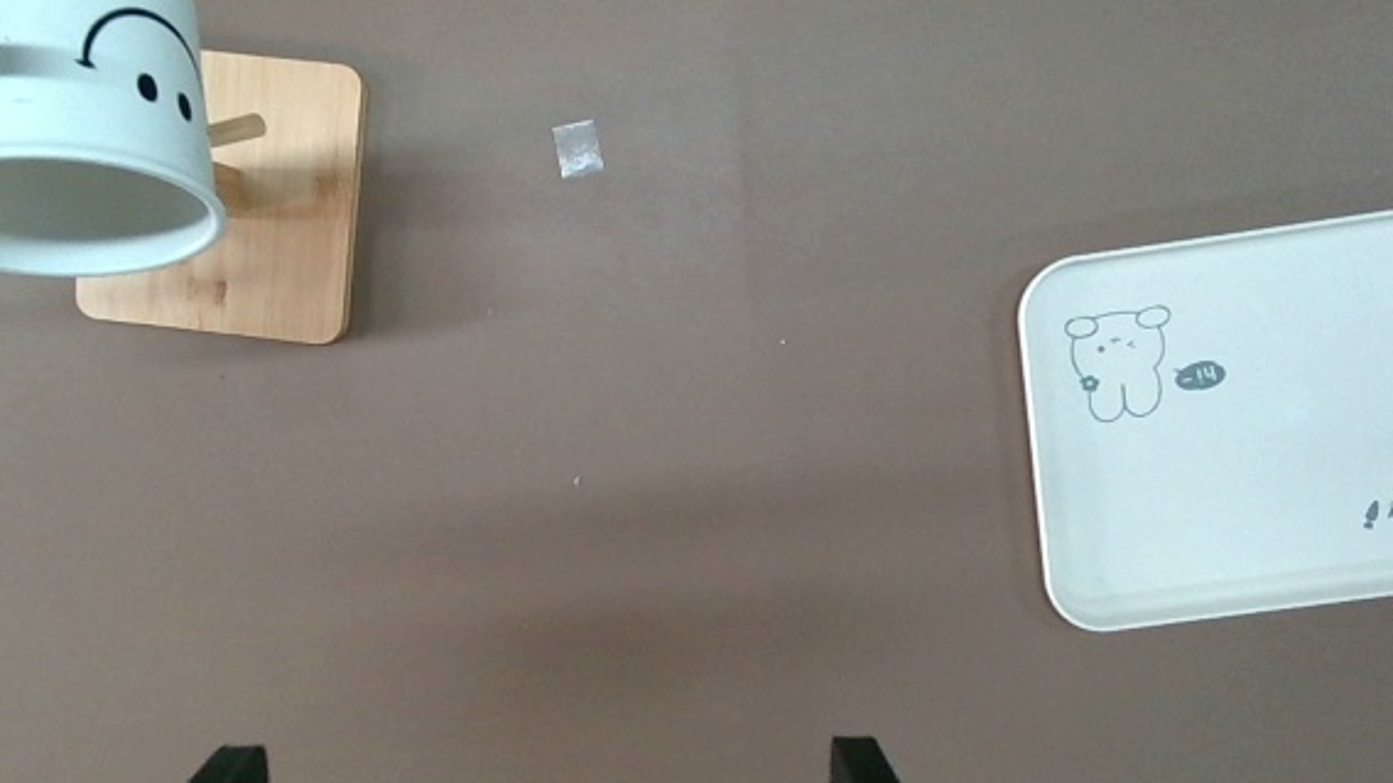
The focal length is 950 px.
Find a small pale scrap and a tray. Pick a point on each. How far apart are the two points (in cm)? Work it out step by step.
Small pale scrap: pixel (577, 148), depth ~ 54.2 cm
Tray: pixel (1210, 379), depth ~ 53.8 cm
Difference across the image ~ 38.4 cm
Depth difference = 54.2 - 53.8 = 0.4 cm
Straight-line distance = sqrt(difference across the image**2 + depth difference**2) = sqrt(38.4**2 + 0.4**2) = 38.4 cm
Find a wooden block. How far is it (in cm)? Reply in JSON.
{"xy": [273, 281], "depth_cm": 54.6}
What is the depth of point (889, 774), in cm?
13.3
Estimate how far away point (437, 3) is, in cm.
53.6
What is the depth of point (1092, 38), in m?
0.52
